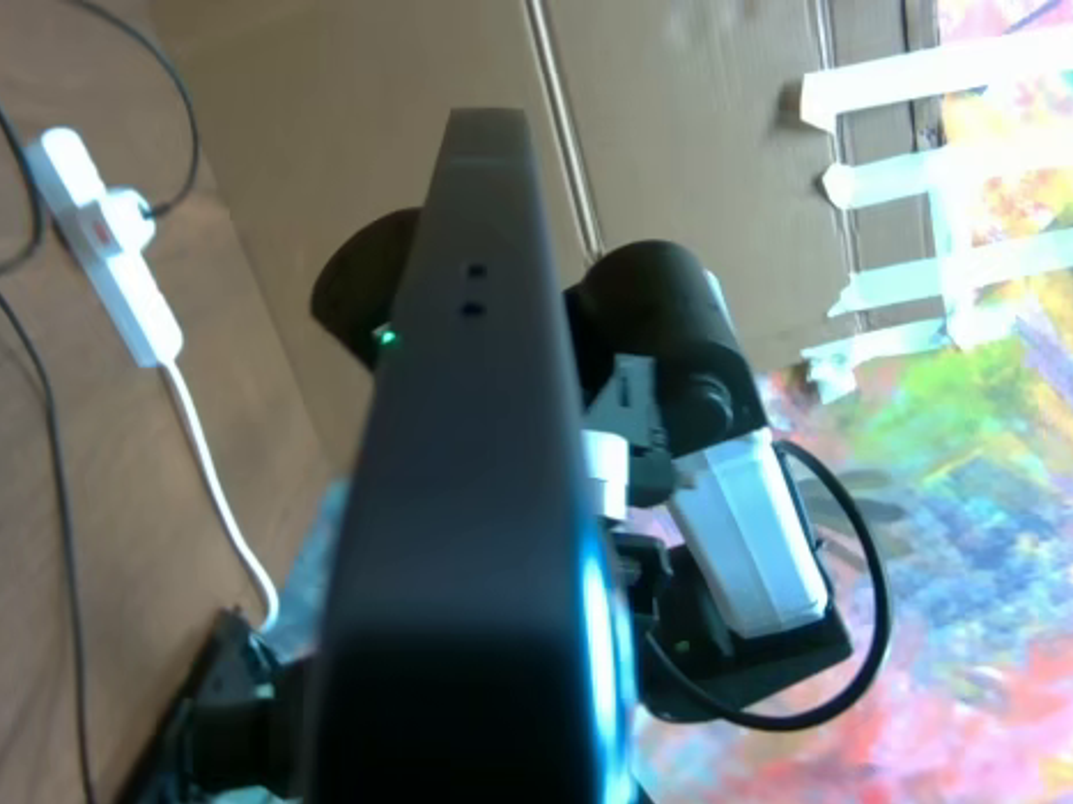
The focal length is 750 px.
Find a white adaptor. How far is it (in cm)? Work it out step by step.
Location: (106, 226)
Edge pixels: (52, 130), (180, 351)
Size in the image = sqrt((180 - 52)^2 + (351 - 130)^2) = 255 px
True size ≈ 20.7 cm
Distance from the camera = focal length * true size / size in the image = 750 * 20.7 / 255 = 60.9 cm
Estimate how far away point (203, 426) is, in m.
0.756
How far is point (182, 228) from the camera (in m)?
0.828
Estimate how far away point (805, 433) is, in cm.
103.5
